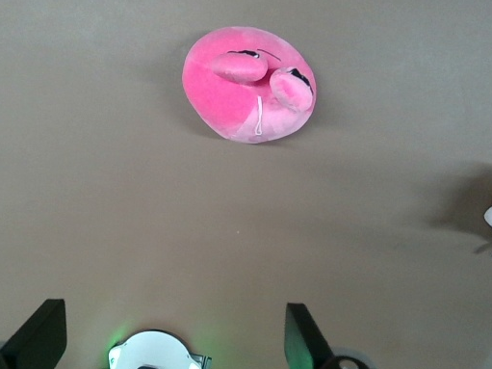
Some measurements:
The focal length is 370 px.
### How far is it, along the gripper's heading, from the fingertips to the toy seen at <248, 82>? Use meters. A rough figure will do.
0.28

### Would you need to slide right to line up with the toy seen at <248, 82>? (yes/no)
yes

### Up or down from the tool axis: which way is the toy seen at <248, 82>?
up

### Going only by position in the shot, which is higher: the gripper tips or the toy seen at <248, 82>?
the toy seen at <248, 82>

